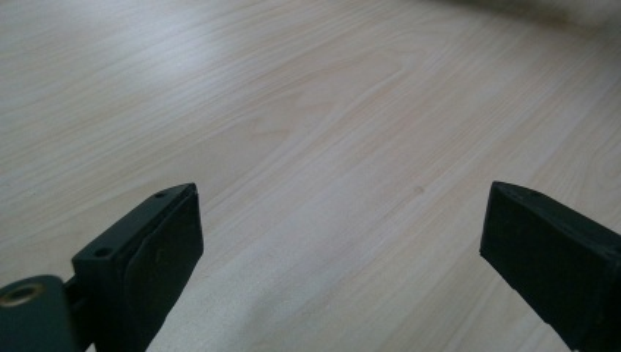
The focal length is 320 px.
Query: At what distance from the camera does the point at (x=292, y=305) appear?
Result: 161 mm
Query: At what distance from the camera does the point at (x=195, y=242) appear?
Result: 92 mm
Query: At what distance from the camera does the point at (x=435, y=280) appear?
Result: 171 mm
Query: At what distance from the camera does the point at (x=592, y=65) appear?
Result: 271 mm
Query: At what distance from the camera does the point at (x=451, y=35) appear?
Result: 280 mm
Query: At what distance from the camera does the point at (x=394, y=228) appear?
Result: 185 mm
